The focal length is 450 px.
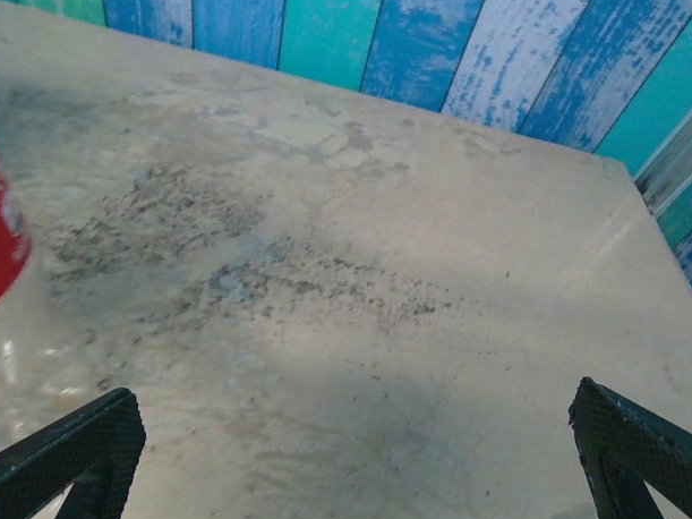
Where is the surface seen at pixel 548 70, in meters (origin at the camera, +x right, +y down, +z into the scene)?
(0.213, -0.198, 0.462)

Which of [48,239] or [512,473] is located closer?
[512,473]

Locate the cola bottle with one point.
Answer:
[0,234]

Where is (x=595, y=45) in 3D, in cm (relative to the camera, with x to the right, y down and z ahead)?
(25.1, -21.5, 44.0)

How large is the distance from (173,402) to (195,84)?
32.0 centimetres

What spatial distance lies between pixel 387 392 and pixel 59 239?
22.6cm

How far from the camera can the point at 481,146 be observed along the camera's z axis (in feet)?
1.523

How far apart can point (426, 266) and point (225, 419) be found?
0.582 feet

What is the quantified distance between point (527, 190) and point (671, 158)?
0.208 metres

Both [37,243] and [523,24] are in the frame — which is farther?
[523,24]

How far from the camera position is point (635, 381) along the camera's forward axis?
0.300 meters

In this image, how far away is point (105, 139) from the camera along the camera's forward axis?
34.9 cm

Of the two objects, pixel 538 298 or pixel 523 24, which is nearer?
pixel 538 298

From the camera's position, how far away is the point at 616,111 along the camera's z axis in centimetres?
48.3

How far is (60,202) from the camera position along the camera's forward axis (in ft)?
0.981

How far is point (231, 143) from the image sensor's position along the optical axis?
38.0 cm

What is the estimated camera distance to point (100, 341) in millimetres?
242

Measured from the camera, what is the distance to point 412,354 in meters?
0.278
